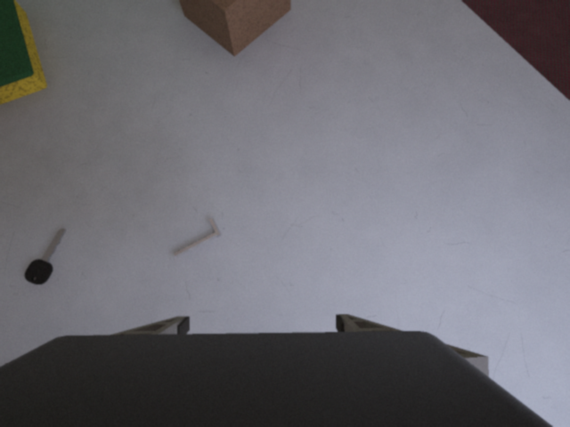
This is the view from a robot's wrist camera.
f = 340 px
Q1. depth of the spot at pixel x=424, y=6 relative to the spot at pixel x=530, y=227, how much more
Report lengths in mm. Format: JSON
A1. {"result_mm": 75}

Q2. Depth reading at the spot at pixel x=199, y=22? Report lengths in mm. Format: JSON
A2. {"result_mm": 362}

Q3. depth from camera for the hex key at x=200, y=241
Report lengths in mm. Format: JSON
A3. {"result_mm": 300}

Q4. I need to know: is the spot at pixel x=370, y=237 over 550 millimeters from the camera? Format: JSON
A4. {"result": false}

